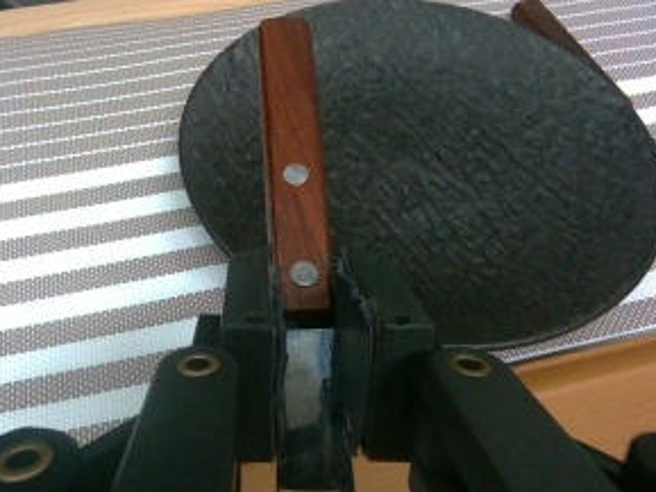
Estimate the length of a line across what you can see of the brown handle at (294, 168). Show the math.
Real span ≈ 1.2 cm
Edge pixels: (266, 171), (322, 166)
Span in the image = sqrt((322 - 266)^2 + (171 - 166)^2) = 56 px
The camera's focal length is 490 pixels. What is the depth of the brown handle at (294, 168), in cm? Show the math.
Depth = focal length * real span / span in the image = 490 * 1.2 / 56 = 10.5 cm
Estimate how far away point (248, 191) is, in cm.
21.1
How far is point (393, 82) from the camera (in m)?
0.252
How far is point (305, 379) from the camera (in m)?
0.088
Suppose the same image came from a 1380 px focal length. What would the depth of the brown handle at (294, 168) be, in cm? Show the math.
Depth = focal length * real span / span in the image = 1380 * 1.2 / 56 = 29.6 cm
